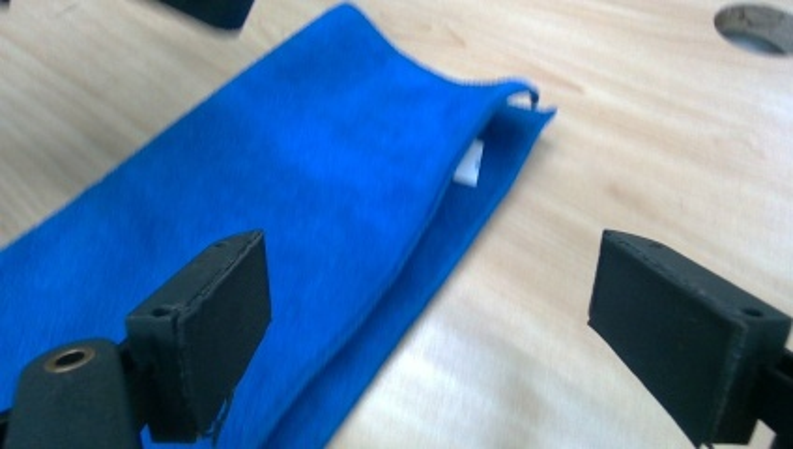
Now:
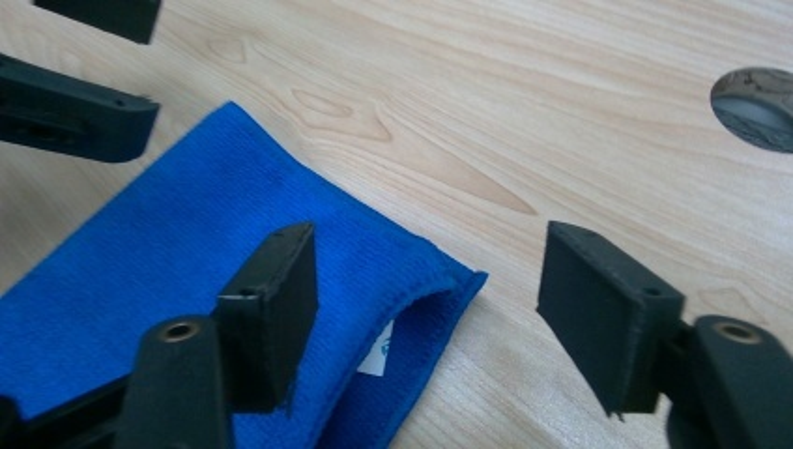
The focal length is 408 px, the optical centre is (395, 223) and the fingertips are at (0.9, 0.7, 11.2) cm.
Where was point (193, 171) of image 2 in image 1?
[305, 56]
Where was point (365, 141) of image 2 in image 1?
[443, 47]
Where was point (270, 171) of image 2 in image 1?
[375, 54]
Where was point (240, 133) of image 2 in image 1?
[350, 26]
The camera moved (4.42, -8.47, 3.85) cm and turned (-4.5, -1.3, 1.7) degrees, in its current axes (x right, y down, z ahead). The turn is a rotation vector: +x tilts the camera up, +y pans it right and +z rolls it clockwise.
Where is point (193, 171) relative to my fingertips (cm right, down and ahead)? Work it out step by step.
In image 1: (305, 56)
Lens distortion: small
Corrected for the turn = (305, 56) rotated by (4.5, 1.3, -1.7) degrees = (306, 21)
Shift in y = 21 - 171 = -150 px
Pixels from centre = 21 - 223 = -202 px
Depth = (focal length * move down - pixels from centre * move ahead) / shift = (408 * (-8.47) - (-202) * 3.85) / (-150) = (-3455.76 - (-777.7)) / (-150) = -2678.06 / (-150) = 17.9 cm
Right of the camera = (x - centre x) * depth / focal length = (193 - 395) * 17.9 / 408 = -8.9 cm
Down from the camera = (y - centre y) * depth / focal length = (171 - 223) * 17.9 / 408 = -2.3 cm
From the fingertips = (right, down, depth) - fingertips = (-8.9, -2.3, 17.9) - (0.9, 0.7, 11.2) = (-9.8, -3.0, 6.7) cm
If I closed now, would that point be between the fingertips? no
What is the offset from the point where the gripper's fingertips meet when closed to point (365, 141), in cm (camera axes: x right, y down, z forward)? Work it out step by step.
In image 1: (443, 47)
Lens distortion: small
Corrected for the turn = (443, 47) rotated by (4.5, 1.3, -1.7) degrees = (448, 5)
Shift in y = 5 - 141 = -136 px
Pixels from centre = 5 - 223 = -218 px
Depth = (focal length * move down - pixels from centre * move ahead) / shift = (408 * (-8.47) - (-218) * 3.85) / (-136) = (-3455.76 - (-839.3)) / (-136) = -2616.46 / (-136) = 19.2 cm
Right of the camera = (x - centre x) * depth / focal length = (365 - 395) * 19.2 / 408 = -1.4 cm
Down from the camera = (y - centre y) * depth / focal length = (141 - 223) * 19.2 / 408 = -3.9 cm
From the fingertips = (right, down, depth) - fingertips = (-1.4, -3.9, 19.2) - (0.9, 0.7, 11.2) = (-2.3, -4.6, 8.0) cm
If I closed now, would that point be between the fingertips? no
